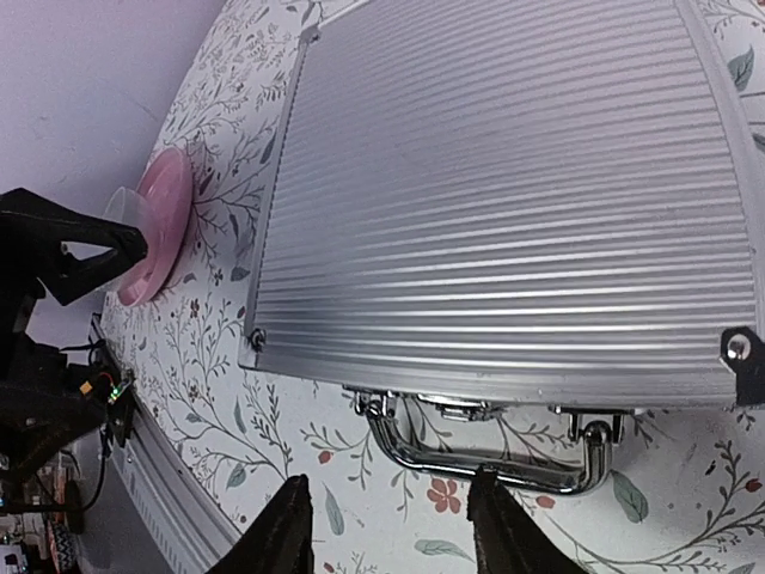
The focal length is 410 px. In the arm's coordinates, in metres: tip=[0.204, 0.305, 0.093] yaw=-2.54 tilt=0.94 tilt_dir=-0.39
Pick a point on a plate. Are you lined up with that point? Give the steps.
Plate: at (155, 221)
Going straight down, the gripper lands at: (509, 452)
Offset right in the picture ≈ -0.349 m
Offset up in the picture ≈ 0.211 m
Picture right, in the arm's axes = (cos(yaw), sin(yaw)) = (cos(-2.54), sin(-2.54)) = (-0.824, -0.566)
Picture up, in the arm's axes = (-sin(yaw), cos(yaw)) = (0.566, -0.824)
Move = offset right * picture right + offset up * picture up = -0.349 * (-0.824, -0.566) + 0.211 * (0.566, -0.824) = (0.407, 0.024) m
New position = tip + move = (0.204, 0.305) + (0.407, 0.024) = (0.611, 0.329) m
Distance to move = sqrt(0.407^2 + 0.024^2) = 0.408 m
Lined up (within 0.02 m)? 0.408 >= 0.02, so no
